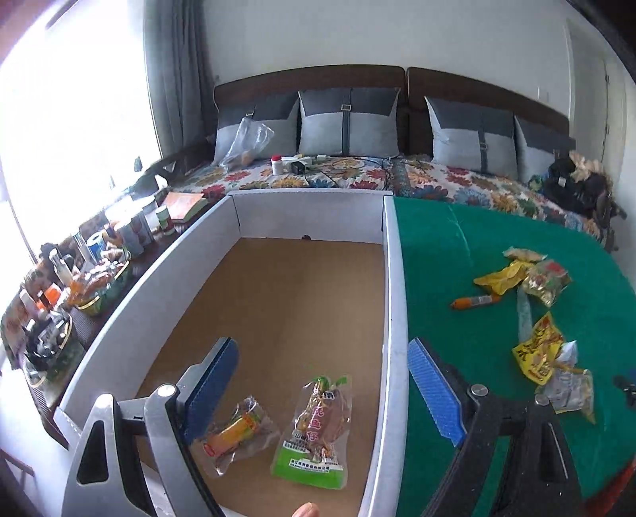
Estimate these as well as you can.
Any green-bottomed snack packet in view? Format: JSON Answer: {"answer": true}
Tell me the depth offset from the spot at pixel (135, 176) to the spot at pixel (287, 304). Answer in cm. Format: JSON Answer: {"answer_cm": -73.8}
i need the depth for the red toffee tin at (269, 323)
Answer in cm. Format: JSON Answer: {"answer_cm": null}
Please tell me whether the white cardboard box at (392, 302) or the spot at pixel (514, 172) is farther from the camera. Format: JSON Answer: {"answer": "spot at pixel (514, 172)"}
